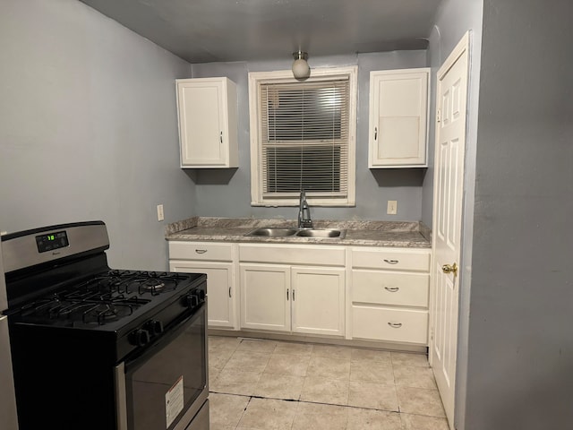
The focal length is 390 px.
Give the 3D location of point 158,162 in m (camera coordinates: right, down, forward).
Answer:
(-0.98, -0.40, 2.99)

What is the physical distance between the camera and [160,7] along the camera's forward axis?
2262 millimetres

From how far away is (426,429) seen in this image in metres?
2.07

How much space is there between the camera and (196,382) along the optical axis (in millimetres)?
1732

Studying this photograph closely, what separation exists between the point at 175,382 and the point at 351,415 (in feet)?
3.68

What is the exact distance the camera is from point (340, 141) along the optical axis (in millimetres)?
3402

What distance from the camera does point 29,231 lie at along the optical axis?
1.56 m

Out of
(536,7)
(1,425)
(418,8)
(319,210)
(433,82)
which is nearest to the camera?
(1,425)

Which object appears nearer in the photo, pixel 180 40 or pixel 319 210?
pixel 180 40

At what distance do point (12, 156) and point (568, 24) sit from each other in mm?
2363

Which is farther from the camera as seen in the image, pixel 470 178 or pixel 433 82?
pixel 433 82

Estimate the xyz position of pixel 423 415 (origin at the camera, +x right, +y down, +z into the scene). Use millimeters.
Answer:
(758, 1111, 2186)

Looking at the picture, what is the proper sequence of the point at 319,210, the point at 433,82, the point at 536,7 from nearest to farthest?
1. the point at 536,7
2. the point at 433,82
3. the point at 319,210

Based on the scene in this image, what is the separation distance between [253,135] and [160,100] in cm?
84

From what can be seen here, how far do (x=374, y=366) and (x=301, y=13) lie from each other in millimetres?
2352

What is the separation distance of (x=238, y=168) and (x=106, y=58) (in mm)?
1456

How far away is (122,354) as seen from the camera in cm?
123

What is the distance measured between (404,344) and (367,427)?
3.01 ft

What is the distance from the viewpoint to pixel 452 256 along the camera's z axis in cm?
200

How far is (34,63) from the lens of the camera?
1862 millimetres

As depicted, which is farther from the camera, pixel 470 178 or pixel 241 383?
pixel 241 383

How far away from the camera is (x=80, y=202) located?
2.16 metres

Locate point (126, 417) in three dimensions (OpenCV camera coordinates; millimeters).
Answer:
(-507, 640, 1248)
